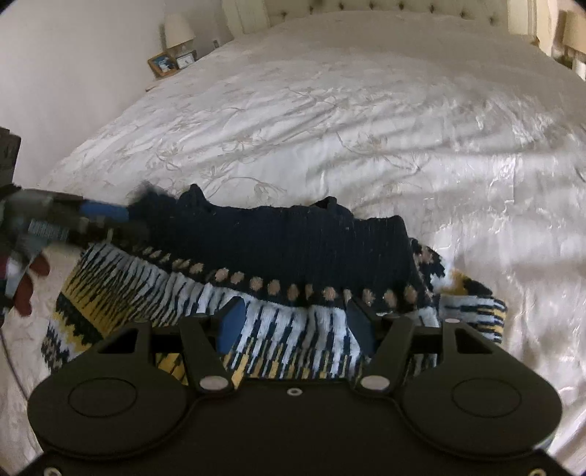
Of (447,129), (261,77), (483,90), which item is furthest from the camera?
(261,77)

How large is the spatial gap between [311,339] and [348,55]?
66.9 centimetres

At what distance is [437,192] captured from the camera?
0.763 ft

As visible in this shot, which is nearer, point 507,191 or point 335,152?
point 507,191

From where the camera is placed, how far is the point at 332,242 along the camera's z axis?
214 mm

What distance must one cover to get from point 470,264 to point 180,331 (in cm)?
19.7

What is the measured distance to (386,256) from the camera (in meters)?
0.20

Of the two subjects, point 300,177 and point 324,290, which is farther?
point 300,177

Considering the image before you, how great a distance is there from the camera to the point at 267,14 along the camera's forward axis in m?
1.03

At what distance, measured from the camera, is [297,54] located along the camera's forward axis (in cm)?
64.6

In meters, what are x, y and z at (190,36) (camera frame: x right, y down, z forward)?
(-0.625, -1.180, 1.175)

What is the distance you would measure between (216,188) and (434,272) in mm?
240

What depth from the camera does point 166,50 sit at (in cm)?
124.1

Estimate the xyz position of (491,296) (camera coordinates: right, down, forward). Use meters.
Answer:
(0.137, 0.039, 0.159)

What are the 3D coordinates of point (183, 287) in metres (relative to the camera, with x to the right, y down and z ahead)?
(-0.097, 0.039, 0.217)

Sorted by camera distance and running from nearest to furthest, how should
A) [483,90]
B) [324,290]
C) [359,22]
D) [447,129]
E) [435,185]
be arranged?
[324,290], [435,185], [447,129], [483,90], [359,22]

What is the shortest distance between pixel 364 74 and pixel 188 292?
50.1 cm

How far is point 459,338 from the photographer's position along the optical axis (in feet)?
0.24

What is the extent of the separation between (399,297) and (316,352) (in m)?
0.07

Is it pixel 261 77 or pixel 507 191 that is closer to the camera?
pixel 507 191

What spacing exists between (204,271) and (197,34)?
169.6 centimetres

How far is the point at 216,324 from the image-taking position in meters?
0.09

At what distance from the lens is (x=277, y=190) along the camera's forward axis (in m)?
0.28
